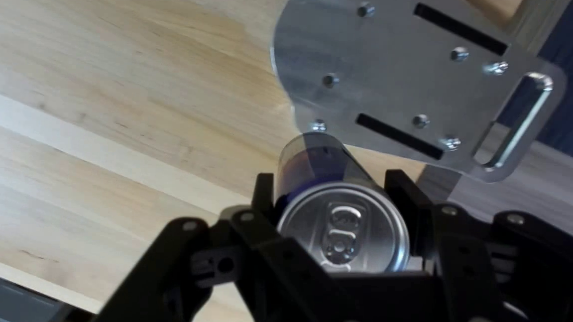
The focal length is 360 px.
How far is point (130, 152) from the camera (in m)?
0.402
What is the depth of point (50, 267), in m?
0.441
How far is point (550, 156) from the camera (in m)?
1.101
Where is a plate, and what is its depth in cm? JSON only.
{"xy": [393, 81], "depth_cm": 35.3}
